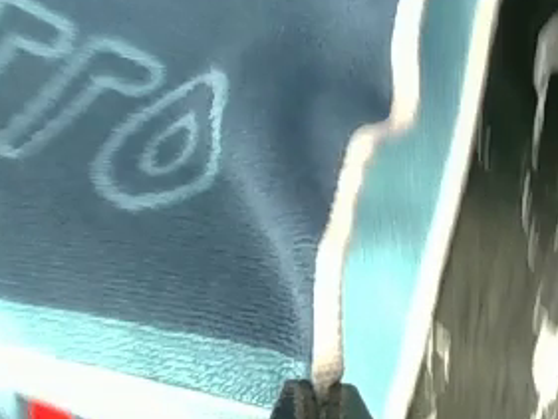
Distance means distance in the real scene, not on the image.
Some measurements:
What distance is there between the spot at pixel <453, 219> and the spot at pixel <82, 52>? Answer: 4.9 inches
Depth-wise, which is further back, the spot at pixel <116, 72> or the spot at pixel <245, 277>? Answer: The spot at pixel <116, 72>
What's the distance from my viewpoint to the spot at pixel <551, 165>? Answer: 8.6 inches
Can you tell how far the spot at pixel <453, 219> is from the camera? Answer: 9.2 inches
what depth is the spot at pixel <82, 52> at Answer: 9.7 inches
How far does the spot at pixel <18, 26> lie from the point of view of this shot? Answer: 10.1 inches
